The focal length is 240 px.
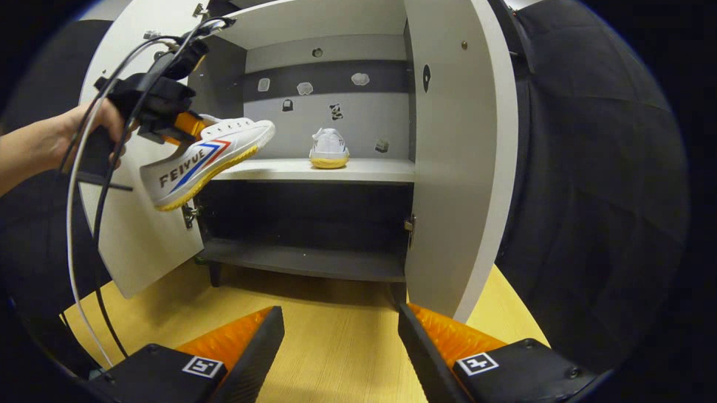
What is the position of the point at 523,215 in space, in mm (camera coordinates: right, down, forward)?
(728, 63, 851)

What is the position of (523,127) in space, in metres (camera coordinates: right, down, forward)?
(0.712, -0.359, 0.777)

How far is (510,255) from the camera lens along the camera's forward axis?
0.901 metres

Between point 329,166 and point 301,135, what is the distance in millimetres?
306

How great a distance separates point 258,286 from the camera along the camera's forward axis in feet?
1.733

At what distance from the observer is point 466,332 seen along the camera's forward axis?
9.4 centimetres

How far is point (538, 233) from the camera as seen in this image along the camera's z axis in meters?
0.740

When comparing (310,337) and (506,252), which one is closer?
(310,337)

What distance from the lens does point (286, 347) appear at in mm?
346

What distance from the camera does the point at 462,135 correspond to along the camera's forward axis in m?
0.156

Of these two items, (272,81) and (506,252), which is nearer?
(272,81)

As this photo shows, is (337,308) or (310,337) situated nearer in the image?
(310,337)

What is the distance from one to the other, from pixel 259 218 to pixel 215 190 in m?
0.185

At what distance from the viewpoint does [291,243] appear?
0.530m

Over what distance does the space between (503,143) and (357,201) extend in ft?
1.880

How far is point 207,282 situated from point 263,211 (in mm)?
312

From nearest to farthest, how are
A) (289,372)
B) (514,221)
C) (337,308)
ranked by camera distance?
(289,372) → (337,308) → (514,221)

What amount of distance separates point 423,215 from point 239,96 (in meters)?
0.657

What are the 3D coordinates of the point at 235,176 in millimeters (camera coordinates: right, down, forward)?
(-229, -54, 396)

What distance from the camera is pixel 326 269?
427 millimetres

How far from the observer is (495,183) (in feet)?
0.368

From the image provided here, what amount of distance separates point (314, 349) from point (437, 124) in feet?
1.477

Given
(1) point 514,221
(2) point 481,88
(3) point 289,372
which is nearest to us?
(2) point 481,88
